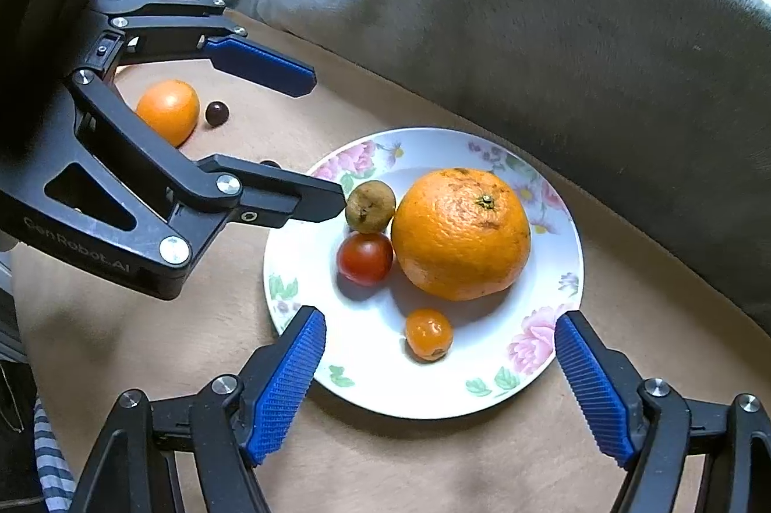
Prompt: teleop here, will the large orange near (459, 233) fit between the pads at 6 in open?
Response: yes

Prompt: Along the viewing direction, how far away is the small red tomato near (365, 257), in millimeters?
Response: 190 mm

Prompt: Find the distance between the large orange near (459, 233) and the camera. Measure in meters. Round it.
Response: 0.16 m

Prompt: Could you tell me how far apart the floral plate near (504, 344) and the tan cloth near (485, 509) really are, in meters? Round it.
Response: 0.09 m

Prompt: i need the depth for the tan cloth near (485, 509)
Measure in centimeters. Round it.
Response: 14 cm

